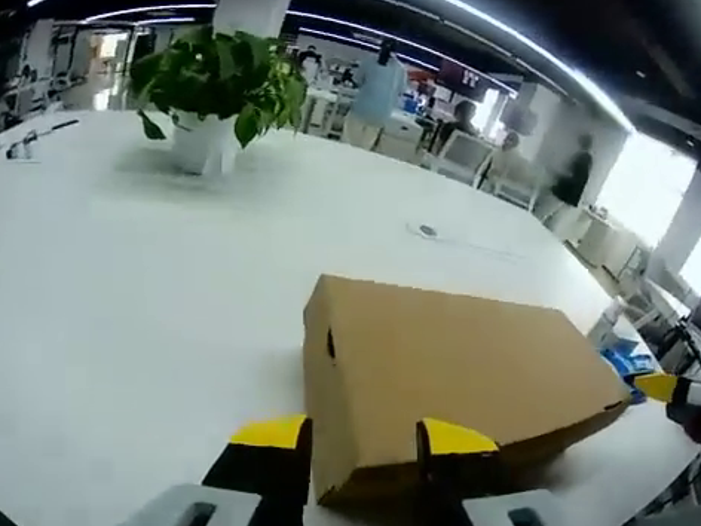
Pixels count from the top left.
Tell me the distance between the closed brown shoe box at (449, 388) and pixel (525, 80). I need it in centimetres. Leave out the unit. 634
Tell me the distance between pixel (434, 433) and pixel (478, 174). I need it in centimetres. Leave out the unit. 269
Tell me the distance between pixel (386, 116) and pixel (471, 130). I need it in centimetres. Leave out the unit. 76
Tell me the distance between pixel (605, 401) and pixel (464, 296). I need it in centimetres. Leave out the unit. 17
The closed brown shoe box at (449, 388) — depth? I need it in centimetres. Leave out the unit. 17
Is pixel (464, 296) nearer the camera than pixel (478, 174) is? Yes.
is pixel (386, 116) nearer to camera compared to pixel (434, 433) No.
